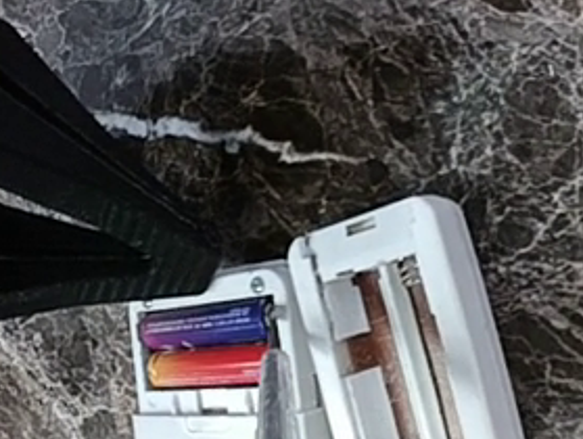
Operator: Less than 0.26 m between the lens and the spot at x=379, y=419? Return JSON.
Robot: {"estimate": true}
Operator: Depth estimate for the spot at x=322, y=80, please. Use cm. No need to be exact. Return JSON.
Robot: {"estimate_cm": 17}
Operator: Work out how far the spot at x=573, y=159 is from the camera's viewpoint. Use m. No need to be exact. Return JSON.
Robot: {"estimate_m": 0.14}
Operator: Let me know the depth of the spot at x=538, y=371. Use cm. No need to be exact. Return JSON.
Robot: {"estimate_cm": 14}
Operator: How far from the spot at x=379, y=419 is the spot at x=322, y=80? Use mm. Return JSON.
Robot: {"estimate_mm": 81}
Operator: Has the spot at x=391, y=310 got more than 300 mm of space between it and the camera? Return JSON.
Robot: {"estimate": false}
